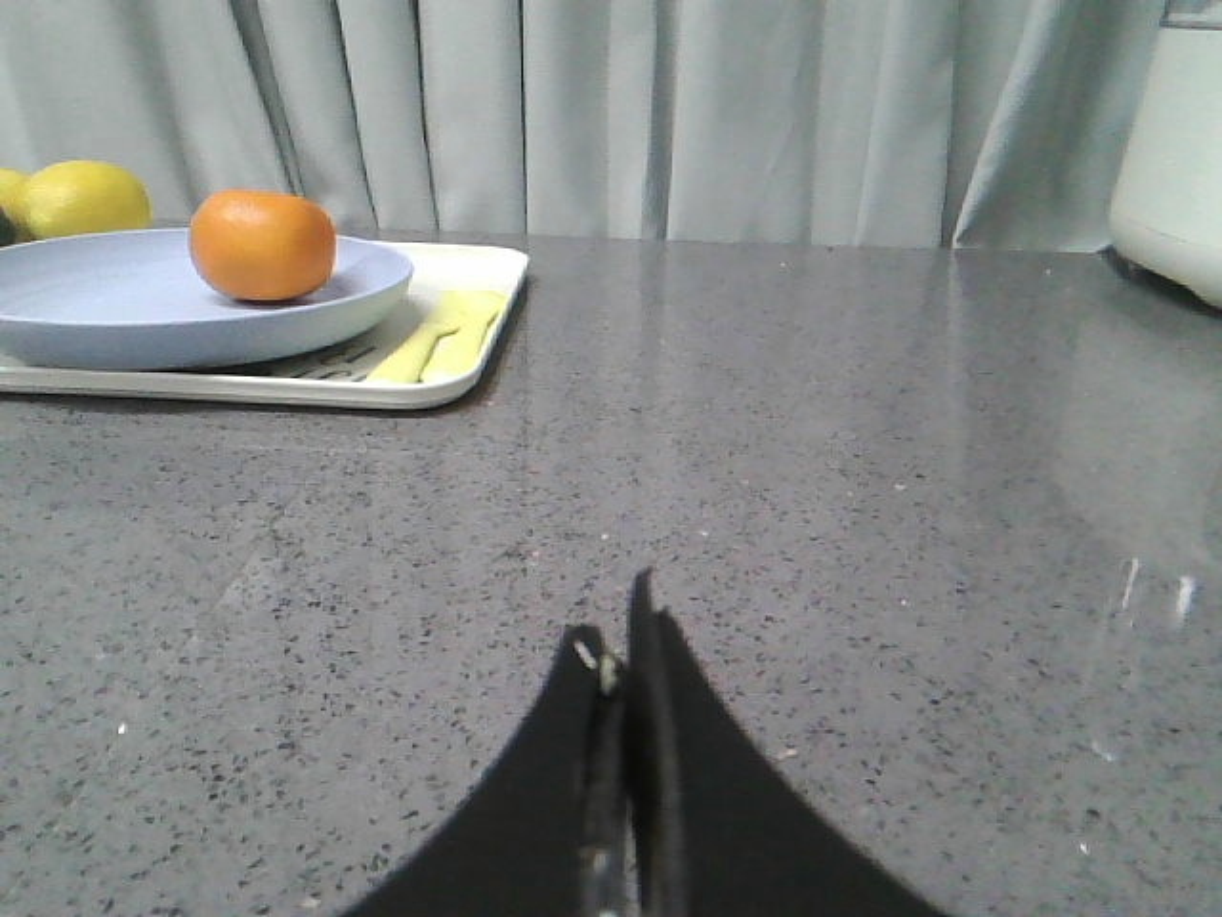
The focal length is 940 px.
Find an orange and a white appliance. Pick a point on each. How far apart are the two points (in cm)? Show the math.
Orange: at (260, 243), depth ≈ 48.2 cm
White appliance: at (1165, 214), depth ≈ 58.6 cm
Difference in the image plane ≈ 52.3 cm
Depth difference = 58.6 - 48.2 = 10.4 cm
Distance = sqrt(difference in the image plane^2 + depth difference^2) = sqrt(52.3^2 + 10.4^2) = 53.3 cm
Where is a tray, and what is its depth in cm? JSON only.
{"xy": [325, 377], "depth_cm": 44.2}
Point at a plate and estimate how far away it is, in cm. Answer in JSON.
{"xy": [111, 300], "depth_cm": 53.6}
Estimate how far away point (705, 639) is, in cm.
27.1
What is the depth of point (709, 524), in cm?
33.1
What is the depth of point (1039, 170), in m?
0.720
